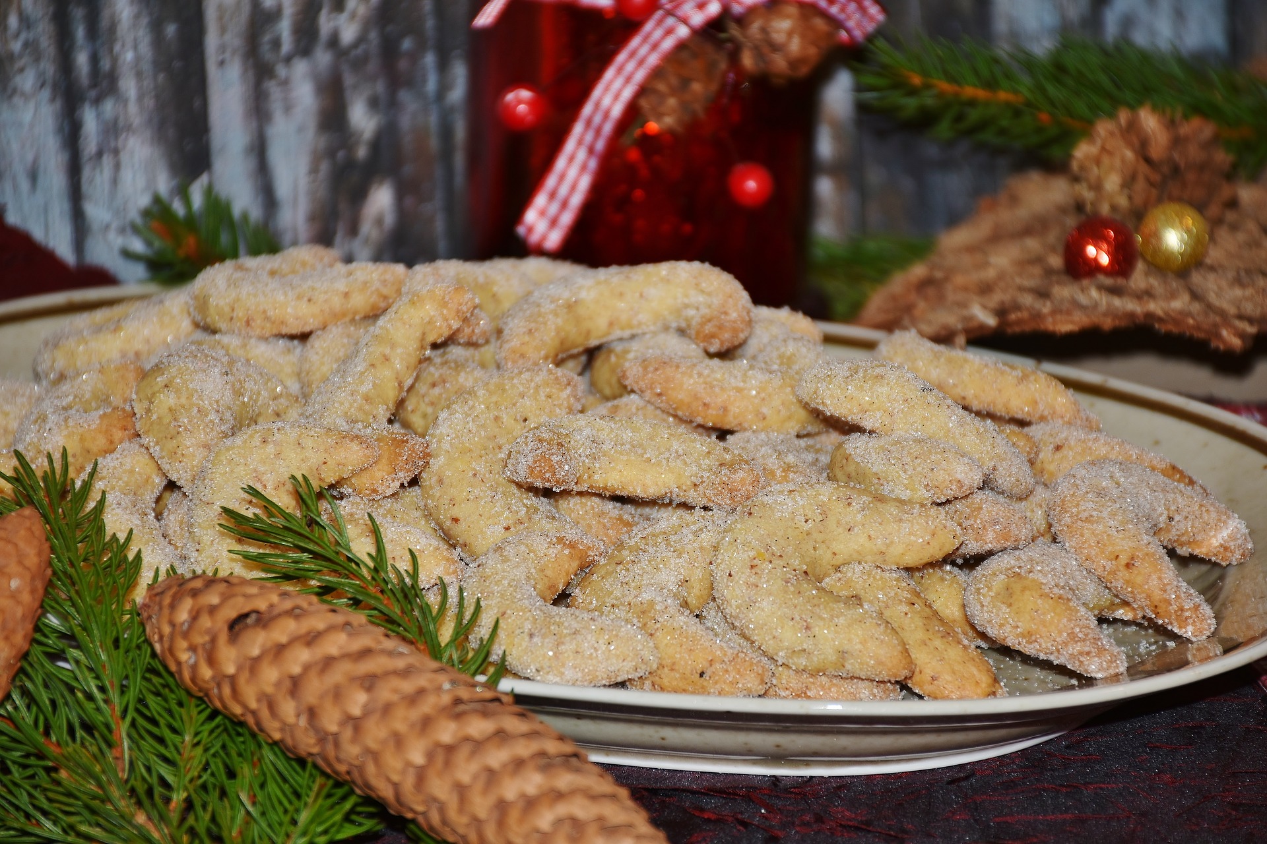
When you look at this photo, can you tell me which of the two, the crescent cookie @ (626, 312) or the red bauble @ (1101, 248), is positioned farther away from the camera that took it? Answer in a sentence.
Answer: Out of the crescent cookie @ (626, 312) and the red bauble @ (1101, 248), the one further from the camera is the red bauble.
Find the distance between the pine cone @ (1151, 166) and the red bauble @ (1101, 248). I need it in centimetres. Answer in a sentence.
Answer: The red bauble @ (1101, 248) lies at a distance from the pine cone @ (1151, 166) of about 3.8 centimeters.
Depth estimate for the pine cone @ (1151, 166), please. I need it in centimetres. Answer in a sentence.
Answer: The camera sees the pine cone @ (1151, 166) at a depth of 49.7 centimeters.
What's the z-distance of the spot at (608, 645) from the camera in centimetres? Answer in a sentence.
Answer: The spot at (608, 645) has a depth from the camera of 33.2 centimeters.
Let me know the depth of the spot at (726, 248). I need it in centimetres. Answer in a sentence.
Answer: From where the picture was taken, the spot at (726, 248) is about 51.1 centimeters away.
